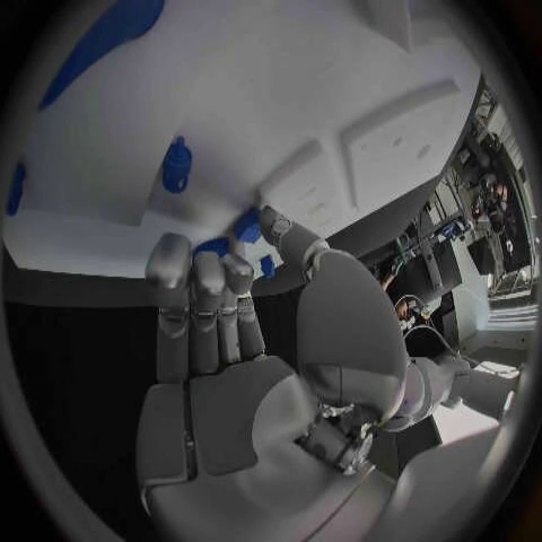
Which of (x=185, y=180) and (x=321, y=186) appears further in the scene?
(x=321, y=186)

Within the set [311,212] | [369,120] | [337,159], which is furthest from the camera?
[311,212]

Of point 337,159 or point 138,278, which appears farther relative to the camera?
point 138,278

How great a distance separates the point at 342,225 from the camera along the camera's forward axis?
209mm

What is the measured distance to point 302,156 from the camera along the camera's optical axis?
0.084 meters

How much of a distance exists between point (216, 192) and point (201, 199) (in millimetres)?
11

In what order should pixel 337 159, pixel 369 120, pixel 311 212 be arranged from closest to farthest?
pixel 369 120 → pixel 337 159 → pixel 311 212

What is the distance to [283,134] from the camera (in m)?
0.072

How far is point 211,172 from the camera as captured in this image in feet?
0.263

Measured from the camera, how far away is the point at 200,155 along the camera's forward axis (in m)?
0.068

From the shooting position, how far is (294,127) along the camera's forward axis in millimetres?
69

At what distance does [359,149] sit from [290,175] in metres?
0.052

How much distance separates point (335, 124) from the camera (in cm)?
7.0

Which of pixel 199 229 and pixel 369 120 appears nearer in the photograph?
pixel 369 120

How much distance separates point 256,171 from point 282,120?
0.105 ft

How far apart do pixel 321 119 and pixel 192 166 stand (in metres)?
0.076

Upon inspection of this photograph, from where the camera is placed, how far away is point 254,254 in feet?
0.685

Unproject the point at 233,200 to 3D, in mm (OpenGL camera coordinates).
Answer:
(-25, 42, -107)

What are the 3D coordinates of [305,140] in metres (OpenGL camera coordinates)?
(0.023, 0.063, -0.078)

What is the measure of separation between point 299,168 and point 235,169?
0.040 metres

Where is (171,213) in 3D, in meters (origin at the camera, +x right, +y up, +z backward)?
(-0.070, 0.033, -0.095)

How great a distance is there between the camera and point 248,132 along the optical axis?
0.217 feet

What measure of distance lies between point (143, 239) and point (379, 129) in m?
0.189
